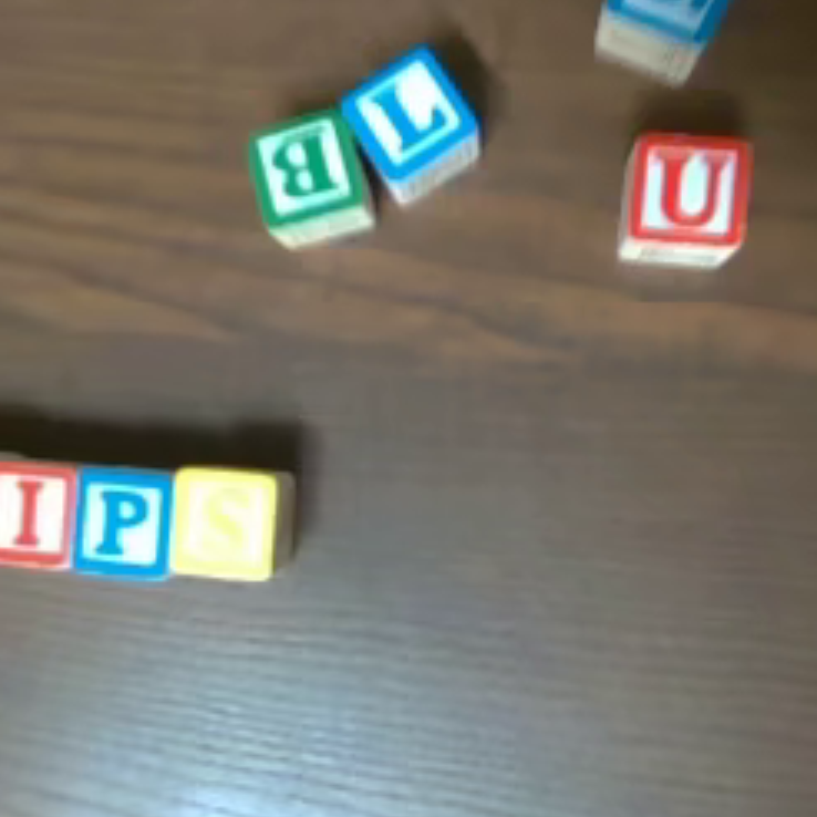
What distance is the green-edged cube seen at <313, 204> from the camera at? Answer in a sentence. The green-edged cube seen at <313, 204> sits about 31.3 cm away.
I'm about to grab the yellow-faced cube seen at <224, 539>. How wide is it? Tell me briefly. Best guess: 3.4 cm.
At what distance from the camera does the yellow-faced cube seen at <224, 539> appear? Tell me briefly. About 31.1 cm.
